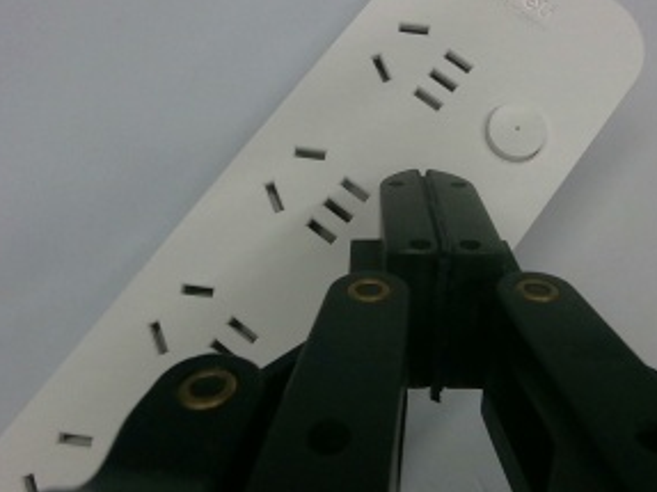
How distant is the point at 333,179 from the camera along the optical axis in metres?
0.119

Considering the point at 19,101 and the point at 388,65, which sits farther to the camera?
the point at 19,101

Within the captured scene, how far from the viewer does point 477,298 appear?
81 mm

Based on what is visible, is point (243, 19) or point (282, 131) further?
point (243, 19)

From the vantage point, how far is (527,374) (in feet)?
0.211

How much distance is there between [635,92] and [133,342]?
6.38 inches

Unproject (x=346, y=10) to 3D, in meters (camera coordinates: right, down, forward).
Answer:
(0.006, -0.077, 0.162)

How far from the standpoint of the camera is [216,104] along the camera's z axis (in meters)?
0.161

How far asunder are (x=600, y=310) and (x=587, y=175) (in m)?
0.042

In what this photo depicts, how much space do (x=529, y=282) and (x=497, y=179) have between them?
45 mm

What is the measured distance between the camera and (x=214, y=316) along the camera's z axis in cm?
11.7

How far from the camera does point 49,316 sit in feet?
0.511

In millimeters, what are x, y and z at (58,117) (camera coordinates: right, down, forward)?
(-84, -41, 166)

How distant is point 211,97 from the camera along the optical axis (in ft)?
0.530

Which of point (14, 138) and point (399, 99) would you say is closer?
point (399, 99)

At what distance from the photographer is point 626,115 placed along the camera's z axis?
0.485ft

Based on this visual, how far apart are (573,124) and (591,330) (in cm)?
7.0

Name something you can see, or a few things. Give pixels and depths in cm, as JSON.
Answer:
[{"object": "power strip", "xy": [358, 179], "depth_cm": 11.9}, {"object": "round switch", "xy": [516, 131], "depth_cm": 11.5}]
